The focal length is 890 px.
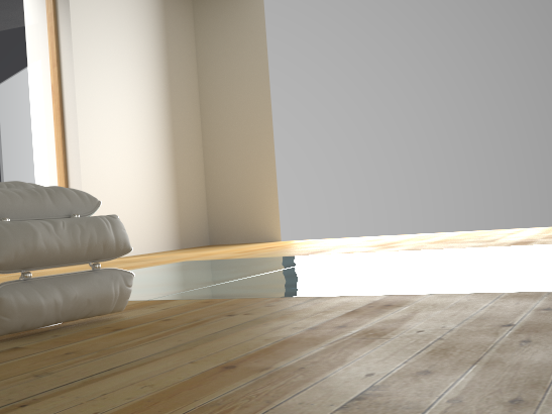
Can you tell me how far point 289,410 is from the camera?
49.2 inches

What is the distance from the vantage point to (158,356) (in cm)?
180

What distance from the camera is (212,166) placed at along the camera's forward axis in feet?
28.1

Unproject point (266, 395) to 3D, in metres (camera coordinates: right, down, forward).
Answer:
(-0.01, 0.28, 1.36)

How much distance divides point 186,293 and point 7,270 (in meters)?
1.13

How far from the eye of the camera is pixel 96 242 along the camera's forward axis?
8.04 feet

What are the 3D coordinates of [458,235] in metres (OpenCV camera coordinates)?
(1.36, 0.22, 6.91)

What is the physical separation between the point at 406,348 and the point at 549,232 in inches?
195

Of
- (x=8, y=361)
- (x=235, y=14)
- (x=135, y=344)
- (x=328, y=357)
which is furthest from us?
(x=235, y=14)

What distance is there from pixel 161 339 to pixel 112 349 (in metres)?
0.15

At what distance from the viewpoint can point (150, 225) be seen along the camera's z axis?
7561 mm

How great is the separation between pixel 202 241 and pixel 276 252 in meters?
2.49

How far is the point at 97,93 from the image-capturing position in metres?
6.92

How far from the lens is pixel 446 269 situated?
12.0 feet

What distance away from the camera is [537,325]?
194 centimetres

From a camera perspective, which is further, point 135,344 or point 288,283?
point 288,283

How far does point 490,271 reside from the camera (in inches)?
135

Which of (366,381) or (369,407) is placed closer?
(369,407)

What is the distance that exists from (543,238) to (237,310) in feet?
11.4

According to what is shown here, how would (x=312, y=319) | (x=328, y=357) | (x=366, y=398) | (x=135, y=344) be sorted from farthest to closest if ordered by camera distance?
(x=312, y=319) → (x=135, y=344) → (x=328, y=357) → (x=366, y=398)

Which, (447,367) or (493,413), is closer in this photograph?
(493,413)

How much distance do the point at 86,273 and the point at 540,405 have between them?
5.06ft

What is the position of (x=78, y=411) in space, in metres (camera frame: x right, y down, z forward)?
(-0.29, 0.30, 1.31)
